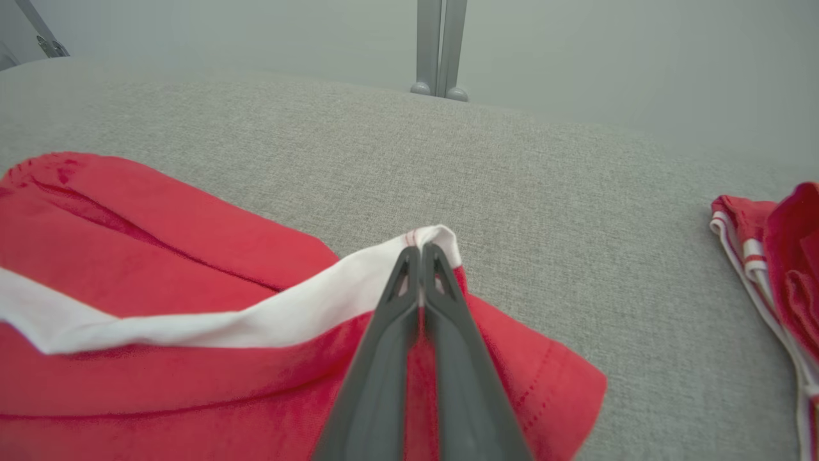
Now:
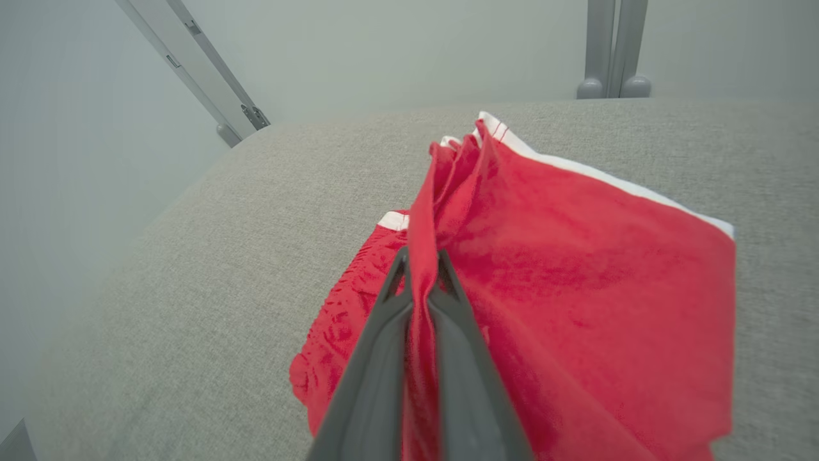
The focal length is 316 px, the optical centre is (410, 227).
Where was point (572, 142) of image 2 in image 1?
[345, 116]
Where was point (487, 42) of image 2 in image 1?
[330, 24]
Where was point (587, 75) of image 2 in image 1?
[418, 78]
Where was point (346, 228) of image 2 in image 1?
hidden
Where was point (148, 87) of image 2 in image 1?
out of view
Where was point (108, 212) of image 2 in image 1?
out of view
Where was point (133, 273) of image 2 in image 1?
out of view
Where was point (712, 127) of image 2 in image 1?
[458, 121]
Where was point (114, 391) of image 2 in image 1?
out of view
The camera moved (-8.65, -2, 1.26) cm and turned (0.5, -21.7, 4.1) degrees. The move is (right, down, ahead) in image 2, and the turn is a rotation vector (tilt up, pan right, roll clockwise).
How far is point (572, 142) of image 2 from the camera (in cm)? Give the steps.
Match in image 1: (345, 116)
Lens distortion: small
Without the rotation = (345, 116) rotated by (-0.5, 21.7, -4.1) degrees = (458, 121)
Parallax in x = 458 - 572 = -114 px
Pixels from centre = 458 - 410 = 48 px
Depth = (focal length * move right - pixels from centre * move ahead) / parallax = (316 * (-8.65) - 48 * 1.26) / (-114) = (-2733.4 - 60.48) / (-114) = -2793.88 / (-114) = 24.5 cm
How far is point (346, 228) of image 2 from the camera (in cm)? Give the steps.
Match in image 1: hidden, so can't triangulate
Estimated depth: about 26.0 cm
